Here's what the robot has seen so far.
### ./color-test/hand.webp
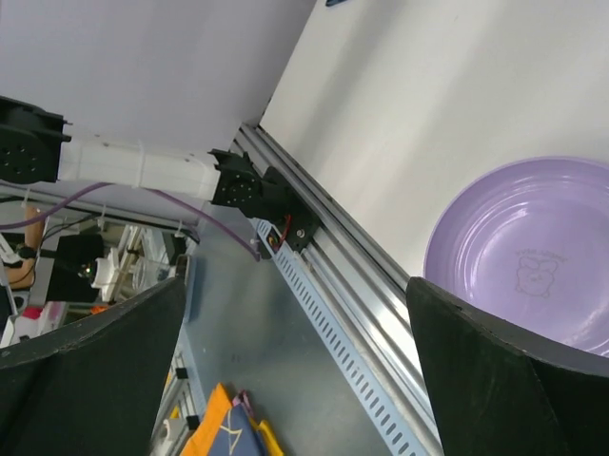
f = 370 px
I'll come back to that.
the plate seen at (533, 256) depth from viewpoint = 12.9 inches
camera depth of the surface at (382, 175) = 19.3 inches
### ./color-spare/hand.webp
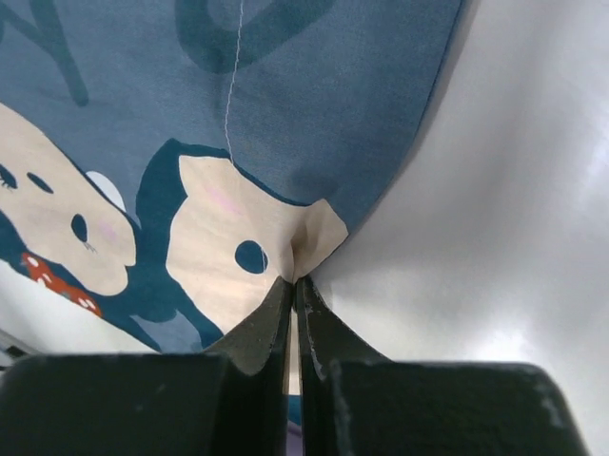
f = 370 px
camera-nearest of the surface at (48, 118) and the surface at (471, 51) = The surface at (471, 51)
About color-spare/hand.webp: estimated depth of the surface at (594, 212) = 3.4 inches
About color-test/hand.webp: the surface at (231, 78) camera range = 31.5 inches
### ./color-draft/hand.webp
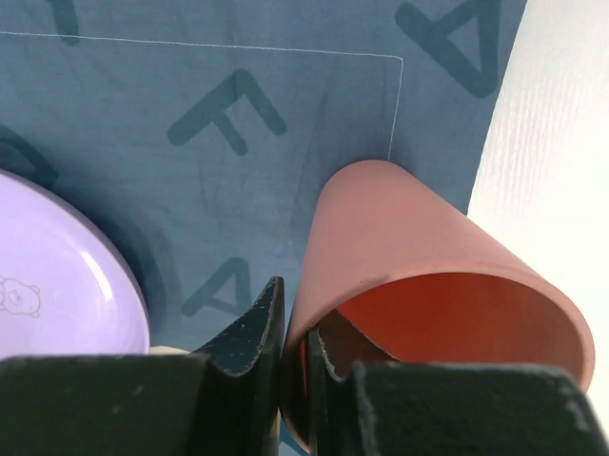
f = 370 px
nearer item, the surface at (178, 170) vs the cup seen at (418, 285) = The cup seen at (418, 285)
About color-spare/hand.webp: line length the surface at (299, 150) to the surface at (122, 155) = 3.4 inches
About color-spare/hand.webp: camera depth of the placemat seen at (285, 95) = 4.1 inches
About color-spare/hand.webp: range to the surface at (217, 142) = 4.9 inches
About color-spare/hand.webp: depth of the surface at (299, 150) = 4.4 inches
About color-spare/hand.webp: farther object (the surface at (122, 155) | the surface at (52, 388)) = The surface at (122, 155)
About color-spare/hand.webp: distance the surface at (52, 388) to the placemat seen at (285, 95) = 3.5 inches
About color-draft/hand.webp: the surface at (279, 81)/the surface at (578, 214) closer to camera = The surface at (279, 81)
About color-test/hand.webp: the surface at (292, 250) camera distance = 23.6 inches
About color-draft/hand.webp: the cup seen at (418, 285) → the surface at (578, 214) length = 4.8 inches
